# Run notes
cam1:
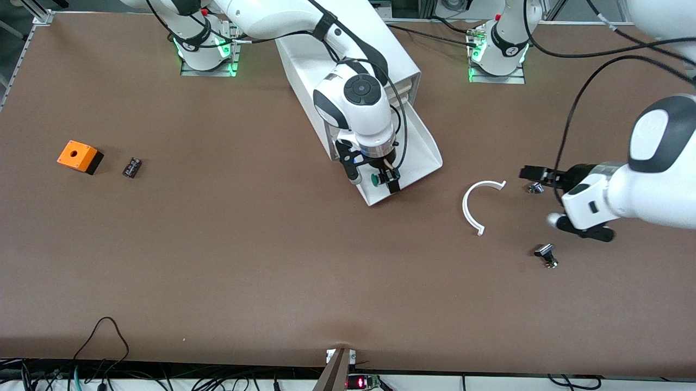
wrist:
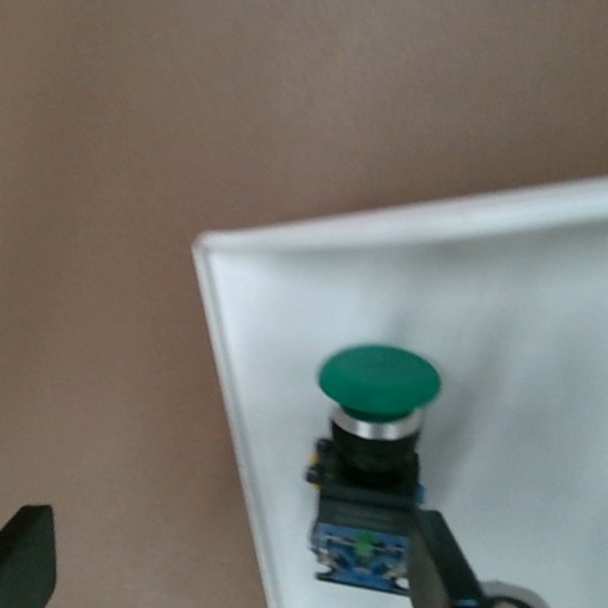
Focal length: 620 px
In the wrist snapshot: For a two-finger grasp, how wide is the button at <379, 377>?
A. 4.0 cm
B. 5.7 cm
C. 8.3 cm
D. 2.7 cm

A. 4.0 cm

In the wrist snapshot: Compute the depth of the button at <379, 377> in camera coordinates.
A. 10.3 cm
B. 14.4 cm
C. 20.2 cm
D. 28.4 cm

C. 20.2 cm

